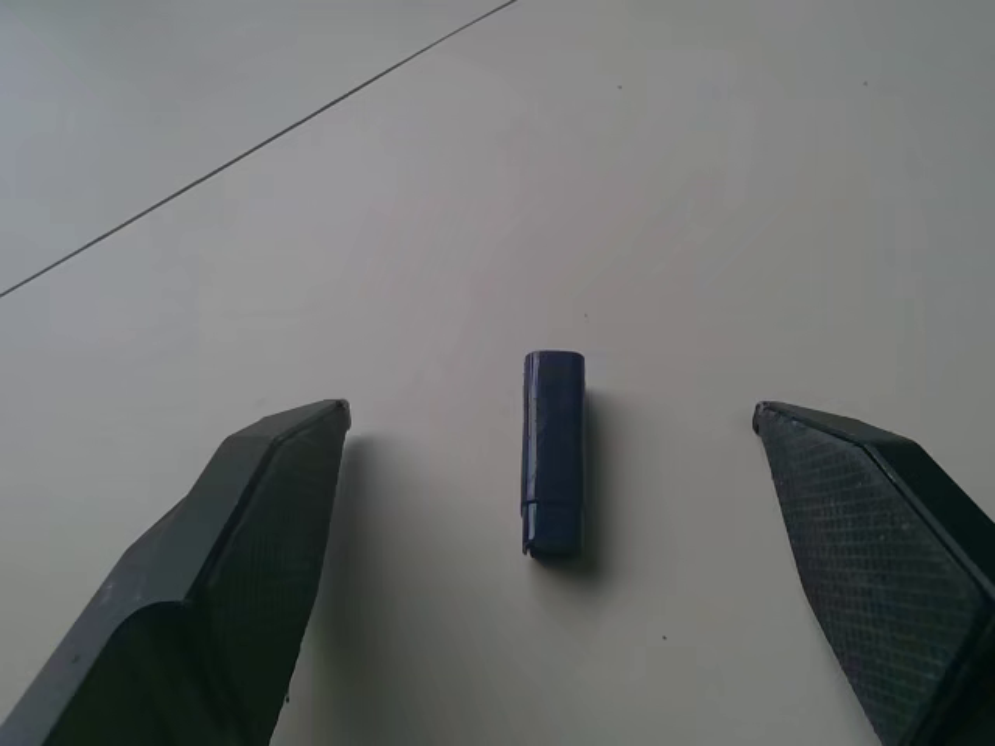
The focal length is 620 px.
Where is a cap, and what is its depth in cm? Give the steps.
Position in the image: (554, 451)
Edges: (551, 560), (554, 352)
Size in pixels = sqrt((554 - 551)^2 + (560 - 352)^2) = 208 px
Actual size: about 3.4 cm
Distance from the camera = focal length * actual size / size in pixels = 620 * 3.4 / 208 = 10.1 cm
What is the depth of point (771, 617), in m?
0.086
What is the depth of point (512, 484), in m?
0.101
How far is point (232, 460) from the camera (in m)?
0.071
